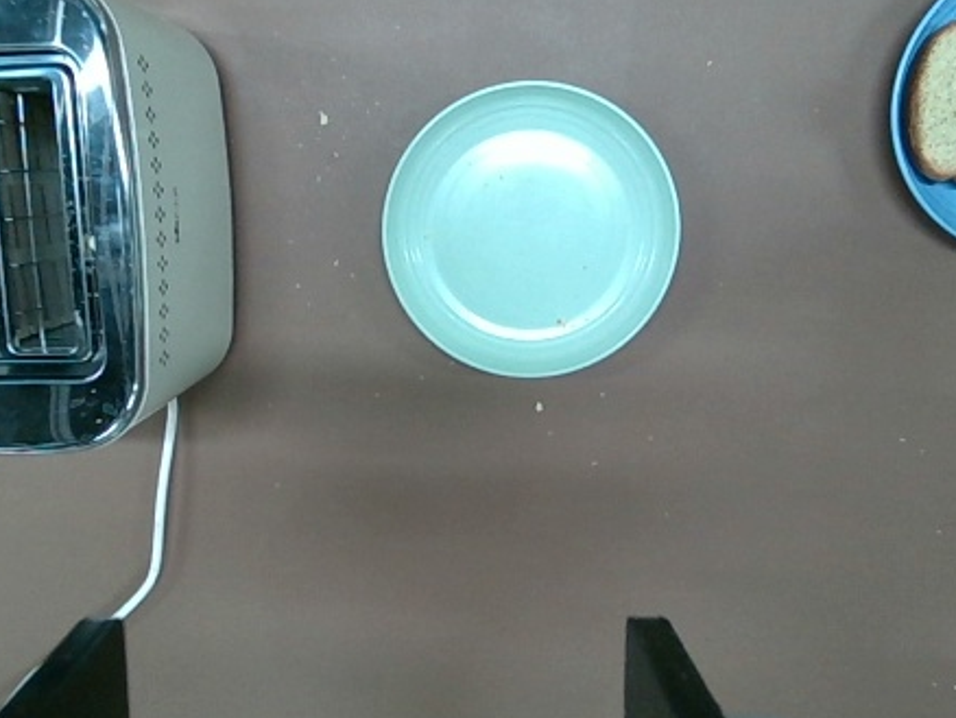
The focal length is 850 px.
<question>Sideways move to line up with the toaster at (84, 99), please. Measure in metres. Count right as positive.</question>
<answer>-0.162</answer>
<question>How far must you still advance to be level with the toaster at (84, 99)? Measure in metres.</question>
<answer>0.263</answer>
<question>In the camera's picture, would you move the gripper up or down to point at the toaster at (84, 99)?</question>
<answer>up</answer>
